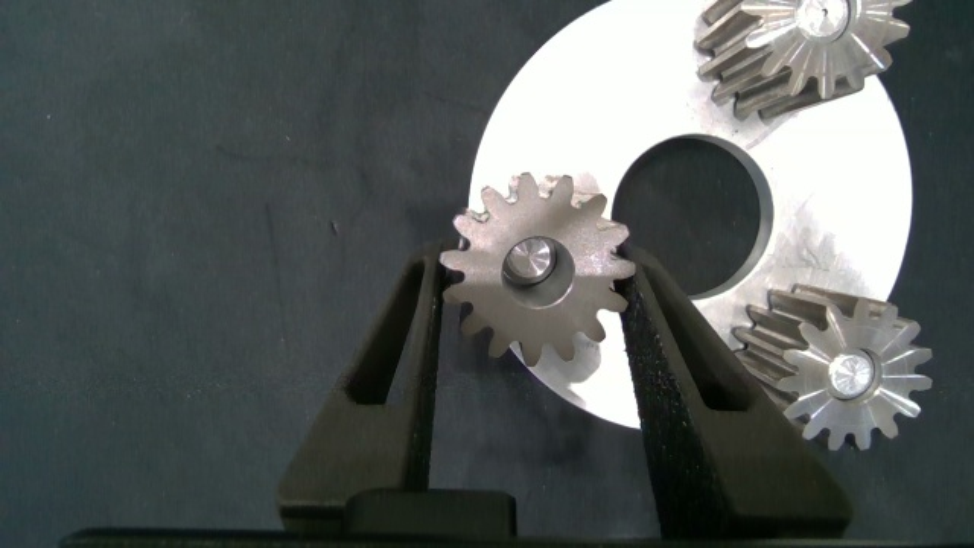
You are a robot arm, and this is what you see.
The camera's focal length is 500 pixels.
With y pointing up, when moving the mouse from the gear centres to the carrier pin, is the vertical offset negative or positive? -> positive
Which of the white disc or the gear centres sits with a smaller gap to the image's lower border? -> the gear centres
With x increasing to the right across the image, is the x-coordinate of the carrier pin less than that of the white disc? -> yes
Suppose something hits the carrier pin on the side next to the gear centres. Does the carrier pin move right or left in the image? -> left
